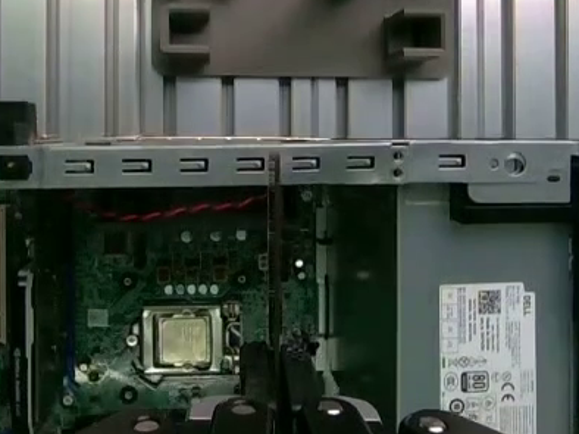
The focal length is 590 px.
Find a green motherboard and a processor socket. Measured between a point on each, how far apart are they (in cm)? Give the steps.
Green motherboard: at (84, 315), depth: about 37.9 cm
Processor socket: at (182, 337), depth: about 37.7 cm
Difference across the image: about 6.6 cm
Depth difference = 37.9 - 37.7 = 0.2 cm
Straight-line distance = sqrt(difference across the image^2 + depth difference^2) = sqrt(6.6^2 + 0.2^2) = 6.6 cm
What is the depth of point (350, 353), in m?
0.334
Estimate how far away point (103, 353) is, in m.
0.380
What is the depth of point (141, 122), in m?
0.394
